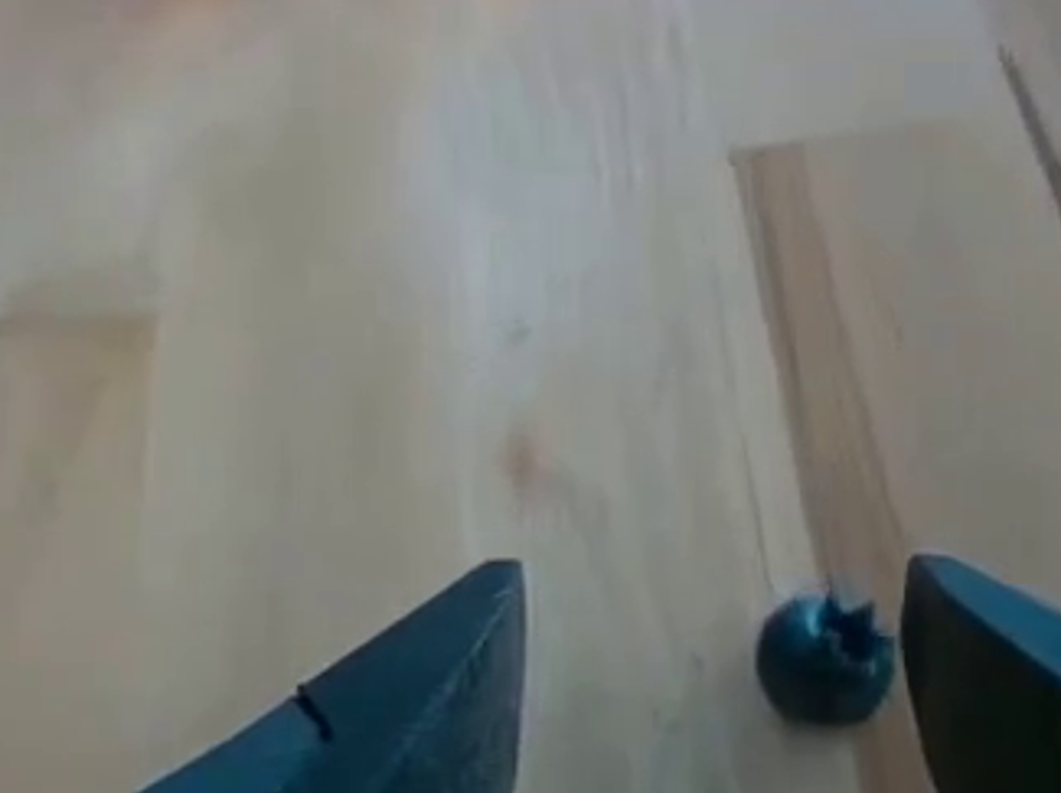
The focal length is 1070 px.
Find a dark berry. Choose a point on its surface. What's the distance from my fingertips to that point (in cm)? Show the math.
Where the fingertips would meet: pixel (737, 616), depth ~ 10.9 cm
Dark berry: pixel (824, 664), depth ~ 12.1 cm
Ahead = object depth - fingertip depth = 12.1 - 10.9 = 1.2 cm
Right of the fingertips ~ 1.1 cm
Down from the fingertips ~ 0.8 cm
Straight-line distance = sqrt(ahead**2 + right**2 + down**2) = sqrt(1.2**2 + 1.1**2 + 0.8**2) = 1.8 cm
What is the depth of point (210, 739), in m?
0.128
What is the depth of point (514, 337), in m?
0.148
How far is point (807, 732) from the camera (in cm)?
12.2
